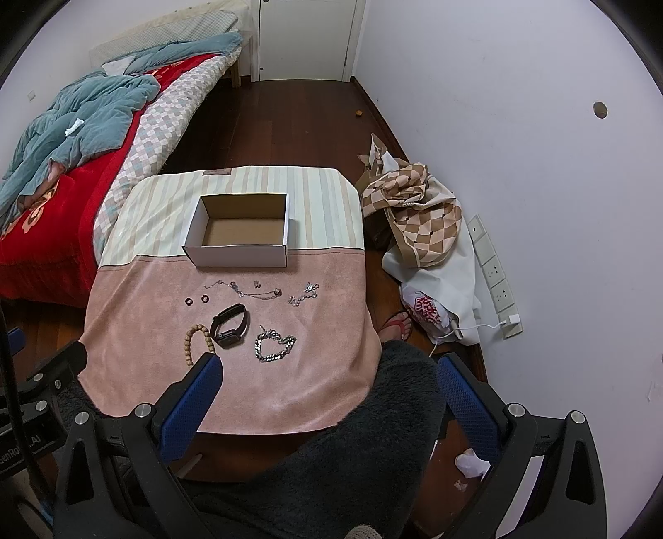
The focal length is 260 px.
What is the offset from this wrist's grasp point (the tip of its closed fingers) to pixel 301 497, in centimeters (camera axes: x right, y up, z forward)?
(-4.0, -25.2, 12.0)

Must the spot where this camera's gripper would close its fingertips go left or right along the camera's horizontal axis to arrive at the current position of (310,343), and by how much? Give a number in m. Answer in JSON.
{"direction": "left", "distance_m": 0.032}

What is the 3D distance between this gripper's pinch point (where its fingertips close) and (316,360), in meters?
0.282

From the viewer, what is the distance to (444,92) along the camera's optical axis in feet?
2.618

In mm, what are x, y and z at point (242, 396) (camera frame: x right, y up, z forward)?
(-137, -179, 354)

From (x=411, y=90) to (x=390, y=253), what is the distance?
0.961 metres

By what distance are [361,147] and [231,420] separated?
1.529m

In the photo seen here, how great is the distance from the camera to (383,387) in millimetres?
355

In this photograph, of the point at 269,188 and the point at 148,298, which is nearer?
the point at 148,298

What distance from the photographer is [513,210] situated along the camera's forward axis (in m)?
0.626

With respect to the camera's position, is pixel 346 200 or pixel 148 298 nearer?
pixel 148 298

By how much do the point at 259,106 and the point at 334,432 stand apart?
2013mm

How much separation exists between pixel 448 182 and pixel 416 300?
55.0 centimetres

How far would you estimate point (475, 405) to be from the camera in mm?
72

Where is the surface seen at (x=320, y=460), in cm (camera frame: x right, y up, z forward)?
(-1.3, -24.1, 28.4)

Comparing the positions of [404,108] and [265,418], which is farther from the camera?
[404,108]

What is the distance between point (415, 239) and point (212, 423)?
78.8 cm

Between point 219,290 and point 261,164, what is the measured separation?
1.042 m

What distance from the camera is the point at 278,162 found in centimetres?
124.9

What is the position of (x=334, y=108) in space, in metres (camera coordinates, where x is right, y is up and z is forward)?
(0.031, 1.296, 1.605)

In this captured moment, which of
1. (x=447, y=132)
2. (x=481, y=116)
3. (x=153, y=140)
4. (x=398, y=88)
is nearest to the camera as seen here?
(x=153, y=140)

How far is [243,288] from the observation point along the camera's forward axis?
1.425 ft

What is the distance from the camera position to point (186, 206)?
0.492 m

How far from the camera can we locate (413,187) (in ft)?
2.773

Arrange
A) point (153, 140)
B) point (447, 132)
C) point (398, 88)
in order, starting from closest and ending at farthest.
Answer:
point (153, 140), point (447, 132), point (398, 88)

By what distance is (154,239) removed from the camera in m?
0.442

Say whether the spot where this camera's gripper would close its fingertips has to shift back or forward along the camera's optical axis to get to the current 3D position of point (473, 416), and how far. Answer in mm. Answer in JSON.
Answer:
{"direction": "back", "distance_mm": 57}
